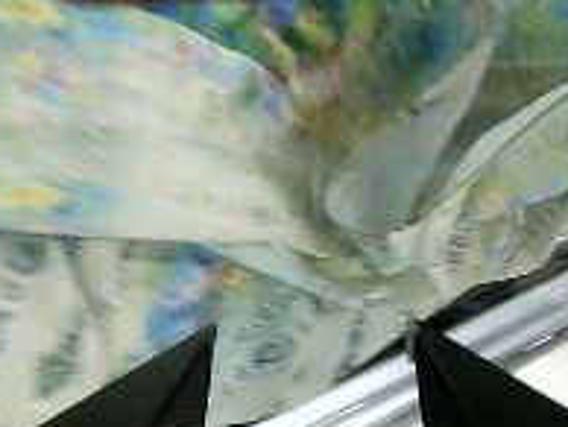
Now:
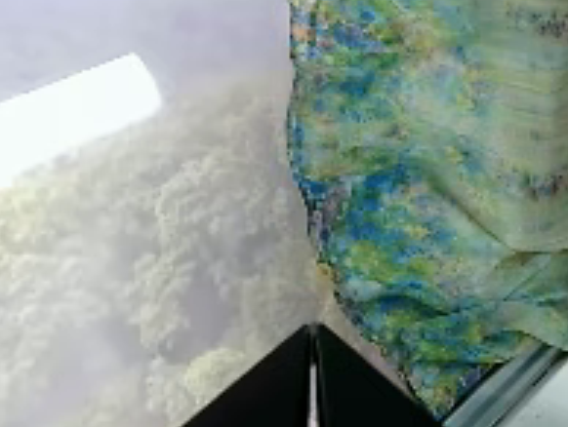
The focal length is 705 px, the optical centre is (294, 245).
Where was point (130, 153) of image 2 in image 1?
out of view
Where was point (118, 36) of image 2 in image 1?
out of view
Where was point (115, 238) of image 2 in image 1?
out of view
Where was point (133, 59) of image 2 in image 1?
out of view
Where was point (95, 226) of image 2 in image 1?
out of view
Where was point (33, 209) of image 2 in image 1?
out of view
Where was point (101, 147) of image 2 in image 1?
out of view
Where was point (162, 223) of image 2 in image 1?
out of view
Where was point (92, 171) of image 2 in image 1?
out of view
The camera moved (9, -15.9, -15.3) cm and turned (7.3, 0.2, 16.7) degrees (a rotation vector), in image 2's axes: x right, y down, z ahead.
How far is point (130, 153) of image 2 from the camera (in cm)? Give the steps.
Same point in image 1: out of view, so can't triangulate
Estimated depth ~ 58.5 cm
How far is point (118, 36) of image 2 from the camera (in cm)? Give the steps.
Same point in image 1: out of view, so can't triangulate
Estimated depth ~ 60.8 cm
